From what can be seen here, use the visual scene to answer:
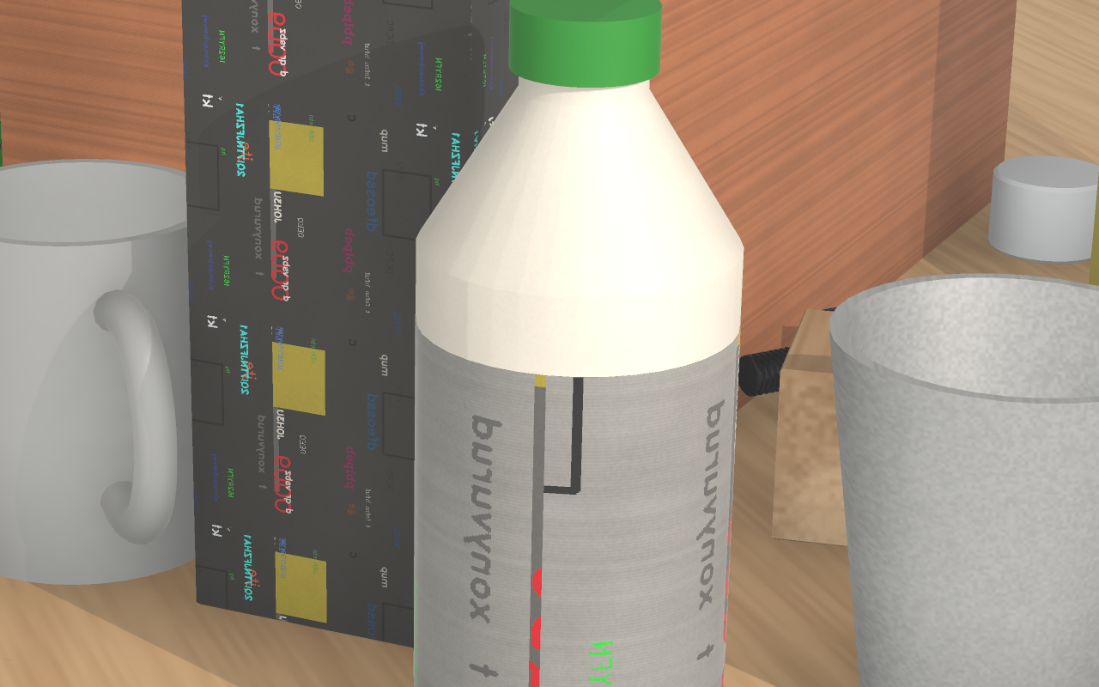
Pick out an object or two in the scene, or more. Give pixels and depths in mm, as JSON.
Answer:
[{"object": "cylinder", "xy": [1044, 209], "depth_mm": 927}]

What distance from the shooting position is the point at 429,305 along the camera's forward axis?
57.5 cm

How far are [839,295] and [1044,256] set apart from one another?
97 millimetres

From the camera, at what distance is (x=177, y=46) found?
2.540 ft

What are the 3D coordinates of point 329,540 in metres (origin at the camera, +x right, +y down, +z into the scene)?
(-0.051, 0.045, 0.664)

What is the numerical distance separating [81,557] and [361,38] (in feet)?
0.508

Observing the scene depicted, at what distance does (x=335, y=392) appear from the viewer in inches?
25.63

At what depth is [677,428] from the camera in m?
0.571

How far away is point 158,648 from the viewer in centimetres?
66.3

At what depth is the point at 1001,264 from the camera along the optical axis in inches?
36.71

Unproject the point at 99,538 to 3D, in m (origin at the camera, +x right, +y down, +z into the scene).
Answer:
(-0.108, 0.047, 0.691)

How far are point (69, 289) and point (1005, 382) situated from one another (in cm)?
21.6

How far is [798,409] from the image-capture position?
0.713 metres

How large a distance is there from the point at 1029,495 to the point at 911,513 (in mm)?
26

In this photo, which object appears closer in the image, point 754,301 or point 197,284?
point 197,284

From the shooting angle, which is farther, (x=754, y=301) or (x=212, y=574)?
(x=754, y=301)

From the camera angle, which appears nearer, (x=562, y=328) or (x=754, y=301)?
(x=562, y=328)

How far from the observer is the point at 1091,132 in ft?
3.534
